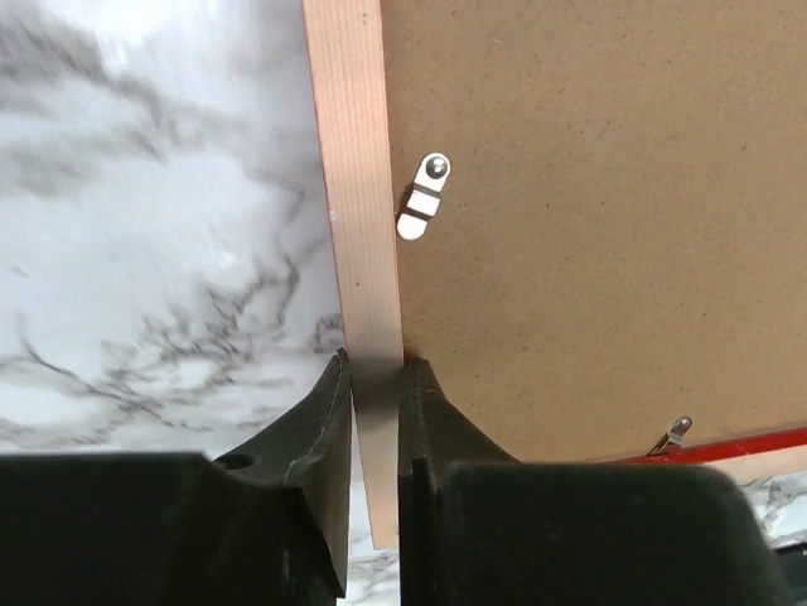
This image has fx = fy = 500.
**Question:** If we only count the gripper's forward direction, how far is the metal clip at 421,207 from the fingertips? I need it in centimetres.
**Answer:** about 2.6 centimetres

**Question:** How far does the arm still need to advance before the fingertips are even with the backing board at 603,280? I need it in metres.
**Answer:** about 0.027 metres

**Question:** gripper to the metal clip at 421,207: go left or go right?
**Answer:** right

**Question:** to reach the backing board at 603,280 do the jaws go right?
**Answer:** yes

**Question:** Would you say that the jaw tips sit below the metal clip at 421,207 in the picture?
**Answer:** yes

